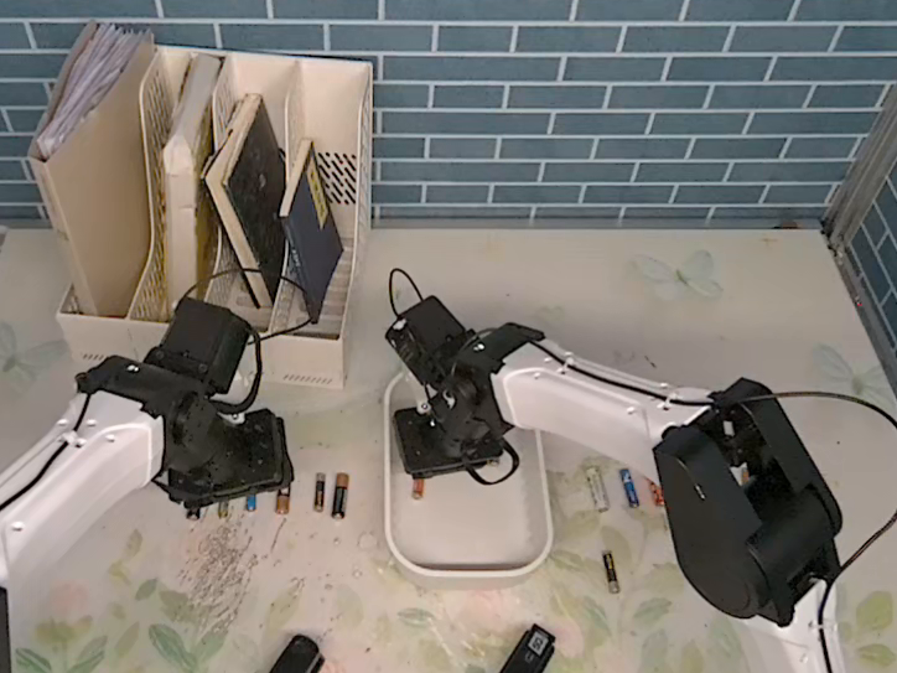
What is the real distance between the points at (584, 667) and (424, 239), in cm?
57.9
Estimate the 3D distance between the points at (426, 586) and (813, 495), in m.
0.428
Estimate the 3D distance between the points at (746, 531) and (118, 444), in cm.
39.6
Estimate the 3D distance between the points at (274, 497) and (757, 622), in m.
0.525
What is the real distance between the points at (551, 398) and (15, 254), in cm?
82.1
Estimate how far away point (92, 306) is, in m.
1.013
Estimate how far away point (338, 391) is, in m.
1.051
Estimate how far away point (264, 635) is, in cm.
88.4
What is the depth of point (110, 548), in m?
0.941
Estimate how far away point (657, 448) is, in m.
0.574
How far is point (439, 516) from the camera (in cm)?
96.1
